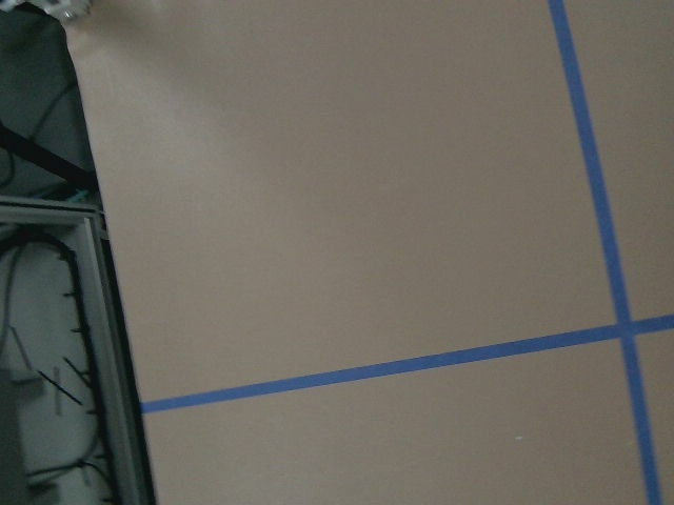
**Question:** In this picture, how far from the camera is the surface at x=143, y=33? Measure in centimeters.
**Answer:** It's 40.8 cm away.

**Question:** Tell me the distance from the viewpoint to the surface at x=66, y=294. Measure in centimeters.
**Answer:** The surface at x=66, y=294 sits about 76.4 cm away.

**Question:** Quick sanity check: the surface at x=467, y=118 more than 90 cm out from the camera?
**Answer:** no

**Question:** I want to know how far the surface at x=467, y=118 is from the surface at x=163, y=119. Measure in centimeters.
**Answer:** 24.6 cm or so.

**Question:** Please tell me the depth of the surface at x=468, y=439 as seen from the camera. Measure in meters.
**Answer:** I'd say 0.376 m.

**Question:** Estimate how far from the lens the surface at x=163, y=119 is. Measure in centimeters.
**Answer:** Around 40.6 cm.

